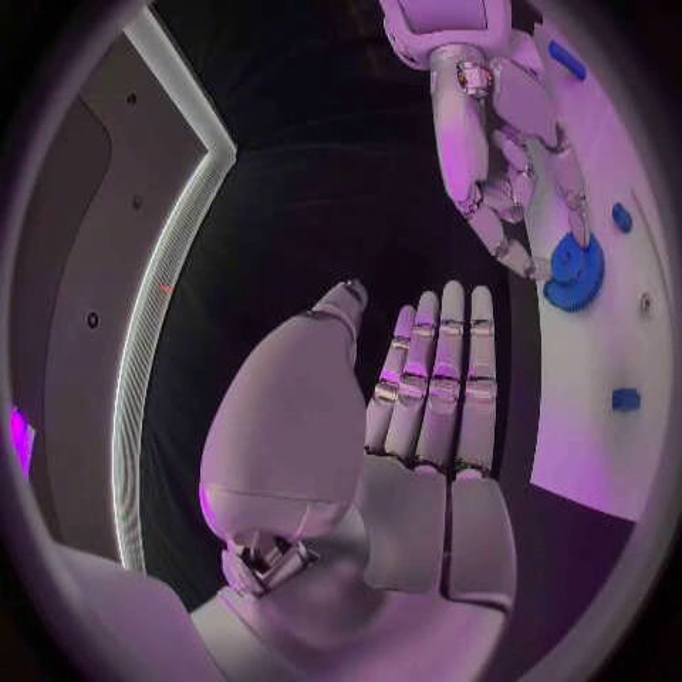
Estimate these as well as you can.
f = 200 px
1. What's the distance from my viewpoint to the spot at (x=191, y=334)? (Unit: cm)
70.0 centimetres
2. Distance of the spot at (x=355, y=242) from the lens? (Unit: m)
0.590 metres
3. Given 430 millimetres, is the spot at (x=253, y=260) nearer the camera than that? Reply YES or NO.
NO
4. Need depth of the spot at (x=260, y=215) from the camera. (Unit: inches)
29.3 inches
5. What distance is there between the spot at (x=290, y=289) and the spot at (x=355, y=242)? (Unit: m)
0.242 metres
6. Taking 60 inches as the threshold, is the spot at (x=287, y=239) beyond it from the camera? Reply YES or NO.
NO
